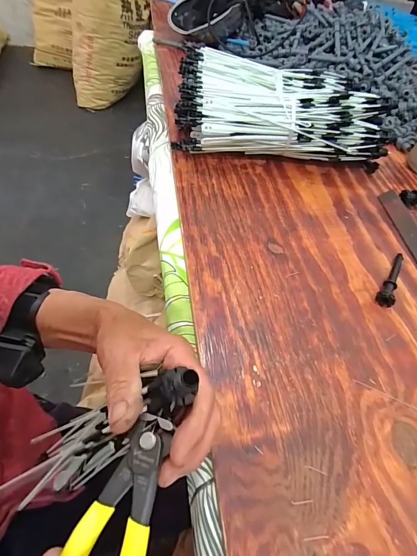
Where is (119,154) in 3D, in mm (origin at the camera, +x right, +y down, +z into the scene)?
(-468, -662, 1704)

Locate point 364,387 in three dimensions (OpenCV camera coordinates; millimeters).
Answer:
(160, 109, 341)

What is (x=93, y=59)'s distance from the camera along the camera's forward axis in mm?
1858

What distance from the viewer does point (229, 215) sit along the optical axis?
1.499 feet

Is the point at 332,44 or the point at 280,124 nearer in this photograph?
the point at 280,124

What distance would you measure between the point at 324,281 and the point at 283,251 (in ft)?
0.212

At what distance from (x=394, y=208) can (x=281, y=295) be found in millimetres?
267

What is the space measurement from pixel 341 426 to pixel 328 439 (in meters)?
0.019

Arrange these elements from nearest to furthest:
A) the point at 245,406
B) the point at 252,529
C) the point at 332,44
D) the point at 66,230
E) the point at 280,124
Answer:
the point at 252,529
the point at 245,406
the point at 280,124
the point at 332,44
the point at 66,230

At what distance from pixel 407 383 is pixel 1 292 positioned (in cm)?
41.9

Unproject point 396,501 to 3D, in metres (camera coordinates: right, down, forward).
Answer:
(0.158, 0.184, 0.292)

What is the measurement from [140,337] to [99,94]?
2184 millimetres

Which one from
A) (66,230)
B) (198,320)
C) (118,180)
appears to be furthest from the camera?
(118,180)

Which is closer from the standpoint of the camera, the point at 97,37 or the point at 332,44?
the point at 332,44

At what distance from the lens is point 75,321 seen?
324mm

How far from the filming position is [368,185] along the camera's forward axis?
52.9cm

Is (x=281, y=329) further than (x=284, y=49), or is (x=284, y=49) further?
(x=284, y=49)

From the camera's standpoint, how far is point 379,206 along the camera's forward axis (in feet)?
1.649

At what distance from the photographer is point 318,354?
354 millimetres

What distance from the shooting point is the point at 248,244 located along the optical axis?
429 millimetres

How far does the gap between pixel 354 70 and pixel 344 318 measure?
587 millimetres

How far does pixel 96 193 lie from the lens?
1545 millimetres

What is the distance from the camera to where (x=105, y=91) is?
198.7 cm
